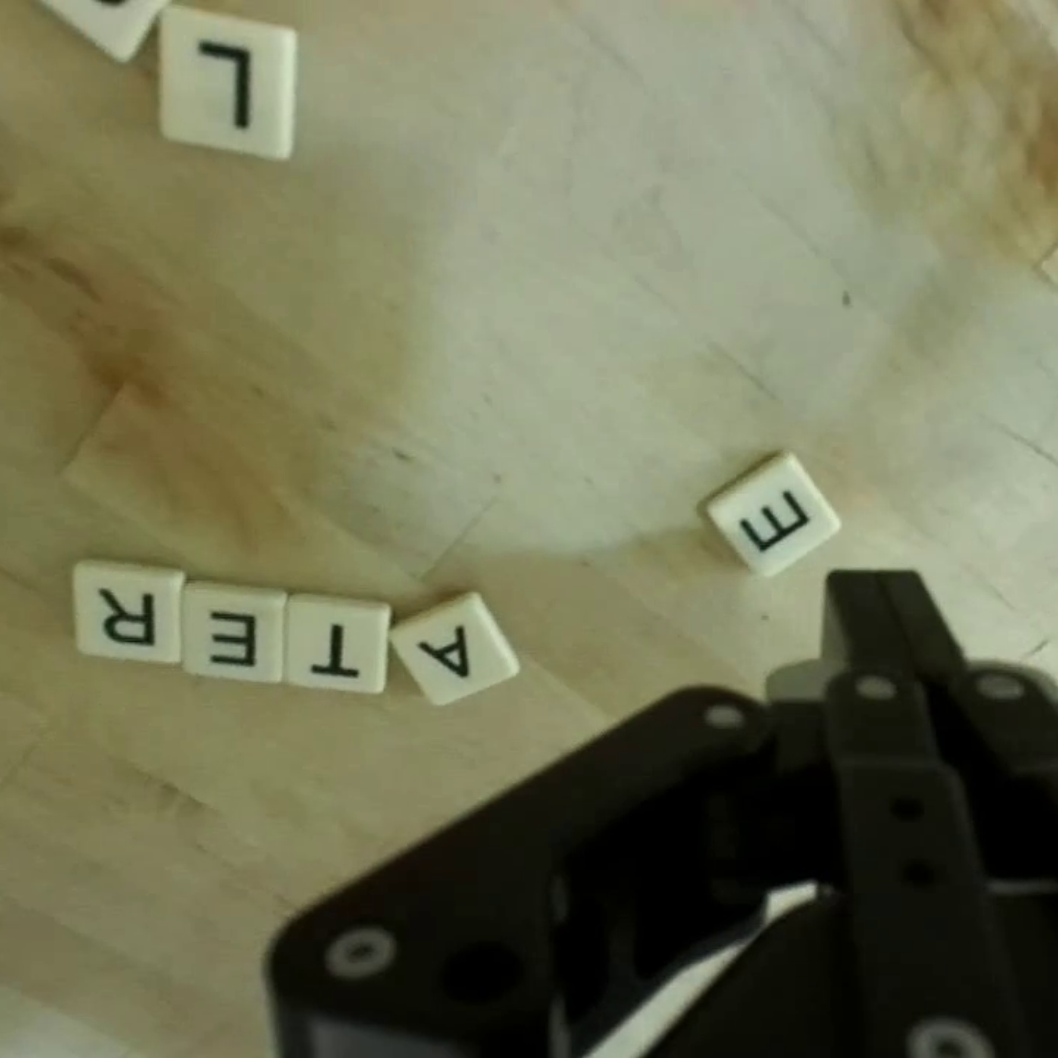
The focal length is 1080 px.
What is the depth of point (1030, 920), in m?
0.092
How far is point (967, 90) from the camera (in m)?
0.172
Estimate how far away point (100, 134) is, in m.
0.168
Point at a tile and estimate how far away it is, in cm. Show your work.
Position in the image: (231, 56)
Opposite edges: (162, 71), (295, 95)
Size in pixels = sqrt((295 - 162)^2 + (95 - 71)^2) = 135 px
Physical size: about 1.9 cm
Distance from the camera = focal length * physical size / size in pixels = 1080 * 1.9 / 135 = 15.2 cm
